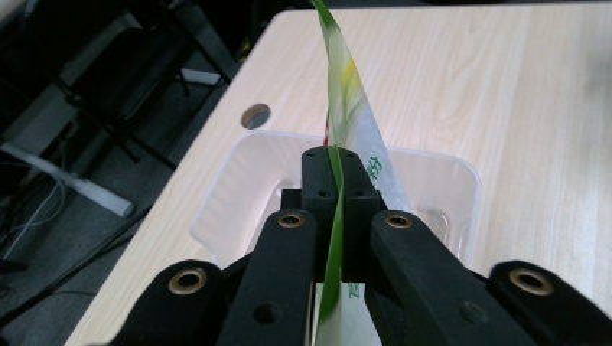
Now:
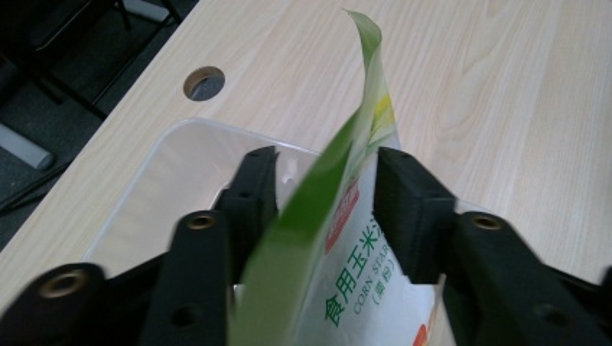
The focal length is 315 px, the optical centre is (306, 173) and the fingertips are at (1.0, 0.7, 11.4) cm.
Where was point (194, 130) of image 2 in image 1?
[255, 140]
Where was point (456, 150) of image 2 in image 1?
[452, 135]
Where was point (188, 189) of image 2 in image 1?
[248, 195]
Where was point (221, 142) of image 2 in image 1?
[274, 149]
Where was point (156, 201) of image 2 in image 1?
[228, 205]
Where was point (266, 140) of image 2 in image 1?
[315, 139]
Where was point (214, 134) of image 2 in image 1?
[268, 143]
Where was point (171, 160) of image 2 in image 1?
[237, 170]
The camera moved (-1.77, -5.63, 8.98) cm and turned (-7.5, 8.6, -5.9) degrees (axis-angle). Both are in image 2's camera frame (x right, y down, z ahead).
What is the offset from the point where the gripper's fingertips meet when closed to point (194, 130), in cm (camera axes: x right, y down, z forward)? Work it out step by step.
In image 1: (255, 140)
Lens distortion: small
Corrected for the turn = (255, 140) rotated by (7.5, -8.6, 5.9) degrees = (209, 87)
Parallax in y = 87 - 130 = -43 px
Pixels from centre = 87 - 173 = -86 px
Depth = (focal length * move down - pixels from centre * move ahead) / parallax = (315 * (-5.63) - (-86) * 8.98) / (-43) = (-1773.45 - (-772.28)) / (-43) = -1001.17 / (-43) = 23.3 cm
Right of the camera = (x - centre x) * depth / focal length = (194 - 306) * 23.3 / 315 = -8.3 cm
Down from the camera = (y - centre y) * depth / focal length = (130 - 173) * 23.3 / 315 = -3.2 cm
From the fingertips = (right, down, depth) - fingertips = (-8.3, -3.2, 23.3) - (1.0, 0.7, 11.4) = (-9.3, -3.9, 11.9) cm
Between the fingers? no
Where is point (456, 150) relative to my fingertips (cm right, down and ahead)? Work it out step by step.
In image 1: (452, 135)
Lens distortion: small
Corrected for the turn = (452, 135) rotated by (7.5, -8.6, 5.9) degrees = (405, 108)
Parallax in x = 405 - 456 = -51 px
Pixels from centre = 405 - 306 = 99 px
Depth = (focal length * move right - pixels from centre * move ahead) / parallax = (315 * (-1.77) - 99 * 8.98) / (-51) = (-557.55 - 889.02) / (-51) = -1446.57 / (-51) = 28.4 cm
Right of the camera ≈ 13.7 cm
Down from the camera ≈ -2.1 cm
From the fingertips = (right, down, depth) - fingertips = (13.7, -2.1, 28.4) - (1.0, 0.7, 11.4) = (12.7, -2.8, 17.0) cm
Between the fingers? no
